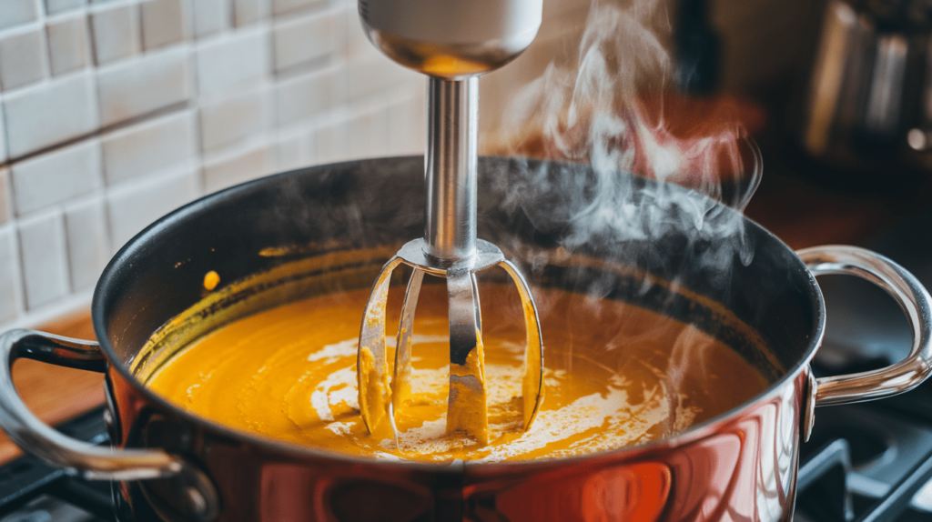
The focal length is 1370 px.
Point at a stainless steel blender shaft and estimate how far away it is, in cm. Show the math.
Location: (458, 272)
Opposite edges: (447, 431), (455, 82)
Apparent size = √((455 - 447)² + (431 - 82)²) = 349 px
Physical size ≈ 13.8 cm
Distance from the camera = focal length · physical size / apparent size = 1370 · 13.8 / 349 = 54.2 cm
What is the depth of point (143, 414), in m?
0.468
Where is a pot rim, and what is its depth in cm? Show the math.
Location: (399, 464)
Opposite edges: (97, 329), (779, 391)
Apparent size = √((779 - 97)² + (391 - 329)²) = 685 px
Physical size ≈ 23.2 cm
Distance from the camera = focal length · physical size / apparent size = 1370 · 23.2 / 685 = 46.4 cm
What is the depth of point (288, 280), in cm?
68.8
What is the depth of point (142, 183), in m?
0.716
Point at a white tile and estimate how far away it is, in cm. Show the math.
Location: (43, 259)
Opposite edges: (42, 215), (43, 305)
Apparent size = √((43 - 42)² + (305 - 215)²) = 90 px
Physical size ≈ 4.4 cm
Distance from the camera = focal length · physical size / apparent size = 1370 · 4.4 / 90 = 67.0 cm
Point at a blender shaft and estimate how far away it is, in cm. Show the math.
Location: (452, 167)
Opposite edges: (449, 260), (454, 80)
Apparent size = √((454 - 449)² + (260 - 80)²) = 180 px
Physical size ≈ 6.8 cm
Distance from the camera = focal length · physical size / apparent size = 1370 · 6.8 / 180 = 51.8 cm
